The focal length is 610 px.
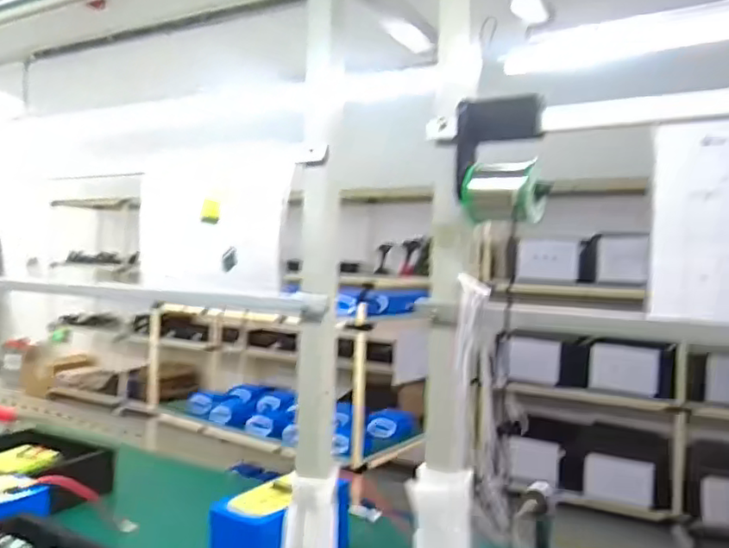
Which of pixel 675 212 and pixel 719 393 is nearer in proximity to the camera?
pixel 675 212

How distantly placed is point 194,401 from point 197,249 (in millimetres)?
1790

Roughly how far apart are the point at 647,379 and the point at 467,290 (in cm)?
214.2

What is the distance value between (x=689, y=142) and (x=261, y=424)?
75.68 inches

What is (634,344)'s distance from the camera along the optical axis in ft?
8.17

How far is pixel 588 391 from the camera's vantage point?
2.73m

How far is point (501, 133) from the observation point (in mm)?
690

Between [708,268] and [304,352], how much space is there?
507 millimetres

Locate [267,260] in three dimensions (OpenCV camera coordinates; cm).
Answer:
(-14.0, -2.0, 87.2)

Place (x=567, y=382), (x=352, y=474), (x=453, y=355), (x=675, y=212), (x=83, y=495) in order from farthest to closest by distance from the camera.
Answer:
(x=567, y=382) → (x=352, y=474) → (x=83, y=495) → (x=453, y=355) → (x=675, y=212)

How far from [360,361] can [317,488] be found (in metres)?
1.14

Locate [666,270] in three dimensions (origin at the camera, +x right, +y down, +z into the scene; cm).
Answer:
(29.4, -0.3, 59.1)

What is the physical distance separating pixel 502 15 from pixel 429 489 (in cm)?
82.6

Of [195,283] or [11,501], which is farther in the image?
[11,501]

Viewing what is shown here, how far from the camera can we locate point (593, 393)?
273.0 centimetres

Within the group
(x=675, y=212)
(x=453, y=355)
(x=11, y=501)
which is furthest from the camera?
(x=11, y=501)

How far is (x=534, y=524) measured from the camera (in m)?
1.13

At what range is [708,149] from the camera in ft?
1.88

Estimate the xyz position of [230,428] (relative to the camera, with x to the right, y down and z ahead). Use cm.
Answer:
(-50.4, 58.1, 229.0)

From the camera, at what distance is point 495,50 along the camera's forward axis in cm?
110.6

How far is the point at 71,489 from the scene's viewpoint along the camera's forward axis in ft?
4.21

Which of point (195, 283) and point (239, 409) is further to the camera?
point (239, 409)

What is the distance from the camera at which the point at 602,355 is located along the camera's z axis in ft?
8.56
